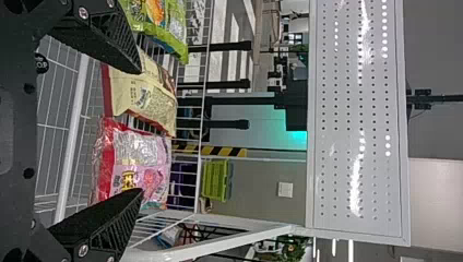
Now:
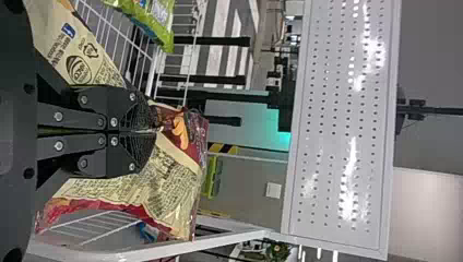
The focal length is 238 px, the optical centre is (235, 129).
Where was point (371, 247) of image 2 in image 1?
[395, 234]
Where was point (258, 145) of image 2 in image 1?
[266, 146]
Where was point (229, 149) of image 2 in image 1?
[238, 151]
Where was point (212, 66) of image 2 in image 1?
[213, 71]
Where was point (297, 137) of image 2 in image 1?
[313, 135]
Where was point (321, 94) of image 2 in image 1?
[333, 92]
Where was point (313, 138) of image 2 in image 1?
[329, 135]
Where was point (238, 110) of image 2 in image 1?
[245, 113]
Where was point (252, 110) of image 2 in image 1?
[259, 112]
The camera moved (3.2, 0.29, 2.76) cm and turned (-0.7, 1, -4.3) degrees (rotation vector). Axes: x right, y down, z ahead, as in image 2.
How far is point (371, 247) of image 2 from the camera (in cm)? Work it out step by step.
In image 1: (395, 234)
Lens distortion: small
With the camera's turn undone = (395, 234) rotated by (0.7, -1, 4.3) degrees = (380, 241)
Disparity in x = 380 - 371 = 9 px, too small to triangulate
Depth by eye ≈ 42.2 cm
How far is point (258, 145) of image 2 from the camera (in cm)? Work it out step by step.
In image 1: (266, 146)
Lens distortion: small
With the camera's turn undone = (266, 146) rotated by (0.7, -1, 4.3) degrees = (261, 145)
Disparity in x = 261 - 258 = 3 px, too small to triangulate
Depth by eye ≈ 220.6 cm
